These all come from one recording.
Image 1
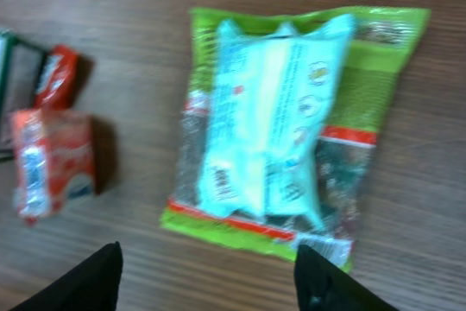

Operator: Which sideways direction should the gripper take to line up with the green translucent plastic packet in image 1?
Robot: right
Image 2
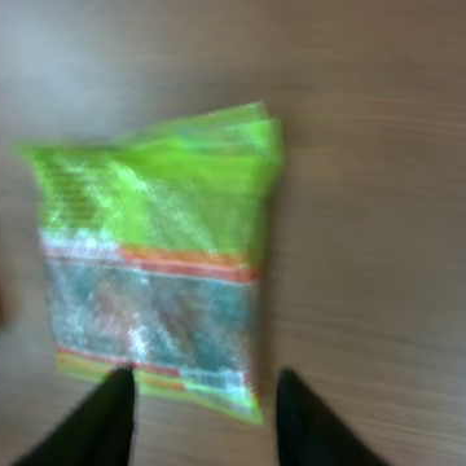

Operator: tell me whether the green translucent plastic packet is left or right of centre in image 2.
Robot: left
